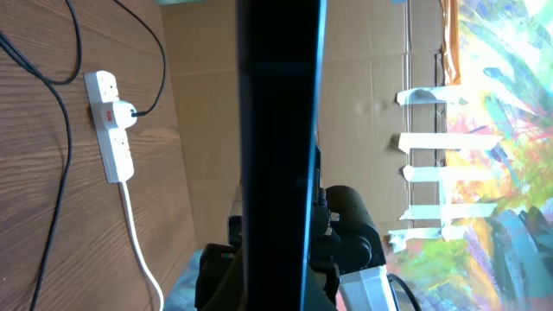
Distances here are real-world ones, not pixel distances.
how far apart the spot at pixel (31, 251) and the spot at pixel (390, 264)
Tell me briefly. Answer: Approximately 1006 mm.
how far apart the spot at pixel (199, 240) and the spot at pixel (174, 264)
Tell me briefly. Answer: Approximately 213 mm.
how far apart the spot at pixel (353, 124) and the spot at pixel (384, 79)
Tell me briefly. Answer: Approximately 168 mm.
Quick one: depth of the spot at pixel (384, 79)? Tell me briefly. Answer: Somewhere near 887 mm.
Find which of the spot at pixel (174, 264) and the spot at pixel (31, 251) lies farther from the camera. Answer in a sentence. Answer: The spot at pixel (174, 264) is farther.
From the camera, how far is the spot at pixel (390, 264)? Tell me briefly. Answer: About 1002 mm from the camera.
